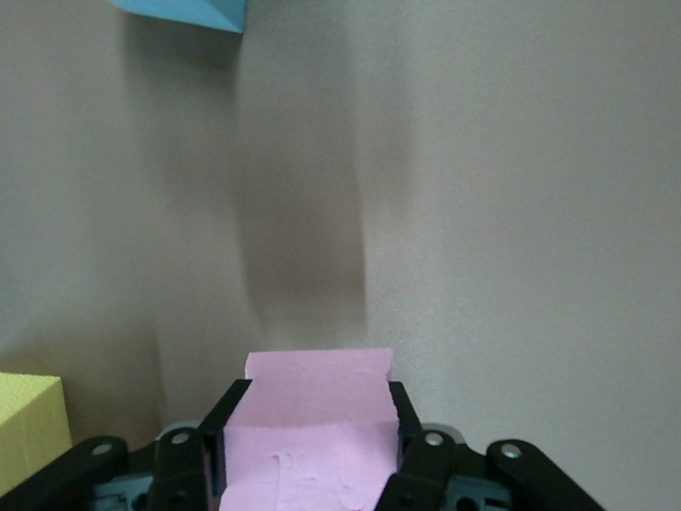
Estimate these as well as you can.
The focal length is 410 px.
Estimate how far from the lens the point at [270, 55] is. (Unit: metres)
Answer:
0.208 m
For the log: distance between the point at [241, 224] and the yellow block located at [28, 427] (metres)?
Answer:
0.177 m
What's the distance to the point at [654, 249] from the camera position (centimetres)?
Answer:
22.9 cm
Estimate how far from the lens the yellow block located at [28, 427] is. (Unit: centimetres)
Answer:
24.4 cm
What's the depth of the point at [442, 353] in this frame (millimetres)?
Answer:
252 mm
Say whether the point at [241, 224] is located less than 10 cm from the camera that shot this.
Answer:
no
